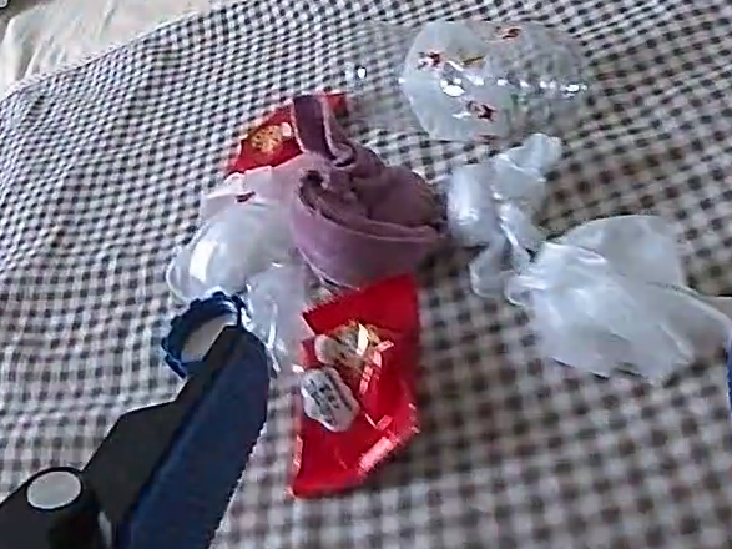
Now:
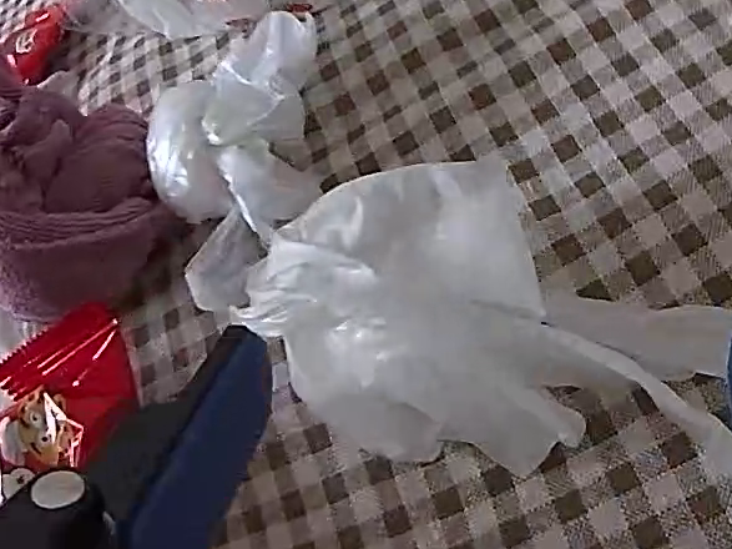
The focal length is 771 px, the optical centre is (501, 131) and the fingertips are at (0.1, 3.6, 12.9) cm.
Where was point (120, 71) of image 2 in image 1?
[388, 152]
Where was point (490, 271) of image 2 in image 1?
[667, 271]
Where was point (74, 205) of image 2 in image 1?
[391, 219]
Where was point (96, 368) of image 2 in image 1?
[395, 316]
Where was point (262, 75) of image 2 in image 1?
[531, 166]
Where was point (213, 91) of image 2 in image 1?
[495, 170]
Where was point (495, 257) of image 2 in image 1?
[669, 265]
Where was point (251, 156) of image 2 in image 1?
[520, 209]
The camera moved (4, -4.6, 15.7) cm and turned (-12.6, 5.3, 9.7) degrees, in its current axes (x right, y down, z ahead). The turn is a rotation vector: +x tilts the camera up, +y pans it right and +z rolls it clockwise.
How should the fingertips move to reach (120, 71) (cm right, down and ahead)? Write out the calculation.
Same point in image 1: (388, 152)
Lens distortion: too large to triangulate
Depth by eye ≈ 28.4 cm
Right of the camera ≈ -15.5 cm
Down from the camera ≈ -2.4 cm
From the fingertips = (right, down, depth) - fingertips = (-15.5, -2.4, 28.4) - (0.1, 3.6, 12.9) = (-15.6, -6.0, 15.5) cm
Between the fingers? no
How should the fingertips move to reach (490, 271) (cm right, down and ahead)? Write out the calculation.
Same point in image 1: (667, 271)
Lens distortion: small
With the camera's turn undone = (667, 271) rotated by (12.6, -5.3, -9.7) degrees = (599, 77)
Shift in y = 77 - 271 = -194 px
Pixels from centre = 77 - 131 = -54 px
Depth = (focal length * move down - pixels from centre * move ahead) / shift = (771 * (-4.6) - (-54) * 15.7) / (-194) = (-3546.6 - (-847.8)) / (-194) = -2698.8 / (-194) = 13.9 cm
Right of the camera = (x - centre x) * depth / focal length = (490 - 501) * 13.9 / 771 = -0.2 cm
Down from the camera = (y - centre y) * depth / focal length = (271 - 131) * 13.9 / 771 = 2.5 cm
From the fingertips = (right, down, depth) - fingertips = (-0.2, 2.5, 13.9) - (0.1, 3.6, 12.9) = (-0.3, -1.1, 1.0) cm
Between the fingers? maybe
